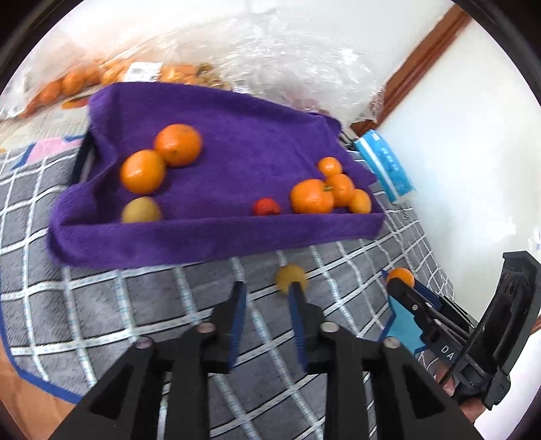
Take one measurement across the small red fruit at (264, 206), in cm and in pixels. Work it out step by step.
Actual size ≈ 2.1 cm
Edge pixels: (253, 206), (279, 206)
Size in the image = 279 - 253 = 26 px
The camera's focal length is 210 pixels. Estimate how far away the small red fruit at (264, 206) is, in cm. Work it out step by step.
Depth = focal length × actual size / size in the image = 210 × 2.1 / 26 = 17.0 cm
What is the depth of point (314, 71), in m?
0.254
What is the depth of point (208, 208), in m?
0.163
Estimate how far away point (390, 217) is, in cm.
31.1
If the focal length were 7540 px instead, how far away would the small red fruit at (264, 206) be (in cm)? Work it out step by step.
Depth = focal length × actual size / size in the image = 7540 × 2.1 / 26 = 609.0 cm
